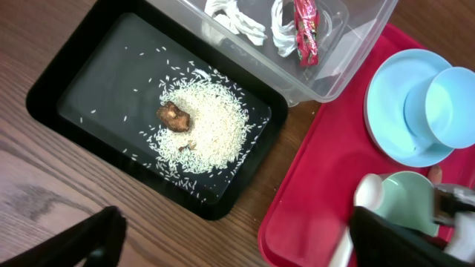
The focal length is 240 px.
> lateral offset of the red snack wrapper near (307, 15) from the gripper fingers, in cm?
Right by 9.5 cm
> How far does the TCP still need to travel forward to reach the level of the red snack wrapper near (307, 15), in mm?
Roughly 294 mm
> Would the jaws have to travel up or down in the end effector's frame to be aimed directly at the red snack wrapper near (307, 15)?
Up
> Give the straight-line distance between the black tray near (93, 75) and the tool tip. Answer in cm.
Roughly 30.7 cm
